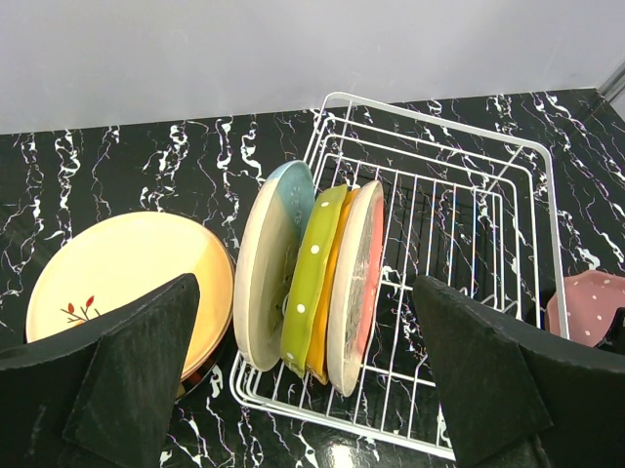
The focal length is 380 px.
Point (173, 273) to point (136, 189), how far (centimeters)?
18.5 cm
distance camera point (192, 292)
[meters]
0.140 m
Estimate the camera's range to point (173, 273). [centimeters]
42.0 cm
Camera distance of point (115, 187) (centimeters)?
53.4 cm
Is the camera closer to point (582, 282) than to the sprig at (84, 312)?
Nope
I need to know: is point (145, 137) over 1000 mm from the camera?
Nope
